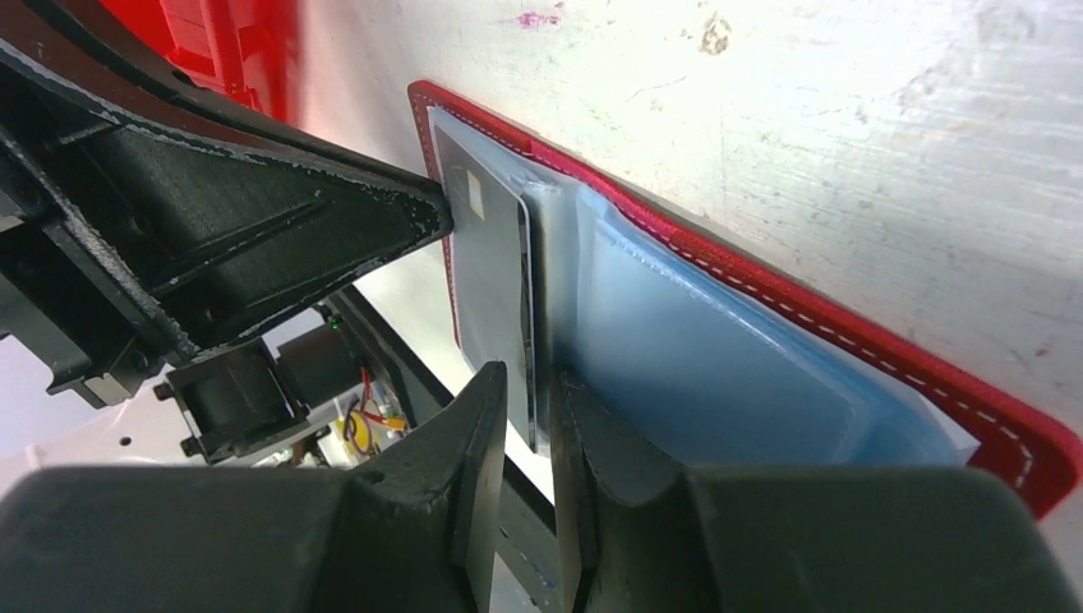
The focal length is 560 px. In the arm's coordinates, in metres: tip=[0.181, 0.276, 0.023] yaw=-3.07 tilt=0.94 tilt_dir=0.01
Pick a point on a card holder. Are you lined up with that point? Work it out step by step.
Card holder: at (1028, 452)
Where the gripper would land if it went straight down: (528, 371)
Gap right in the image ~ 0.081 m
Gap up in the image ~ 0.064 m (measured in the arm's xy plane; from this camera angle, the point appears below the landing spot)
Image right, in the arm's axes = (cos(yaw), sin(yaw)) = (cos(-3.07), sin(-3.07)) = (-0.997, -0.072)
Image up, in the arm's axes = (-sin(yaw), cos(yaw)) = (0.072, -0.997)
Move = gap right * image right + gap up * image up = 0.081 * (-0.997, -0.072) + 0.064 * (0.072, -0.997) = (-0.076, -0.070) m
New position = tip + move = (0.181, 0.276) + (-0.076, -0.070) = (0.105, 0.206) m
Distance to move = sqrt((-0.076)**2 + (-0.070)**2) = 0.103 m
Lined up (within 0.02 m)? 0.103 >= 0.02, so no
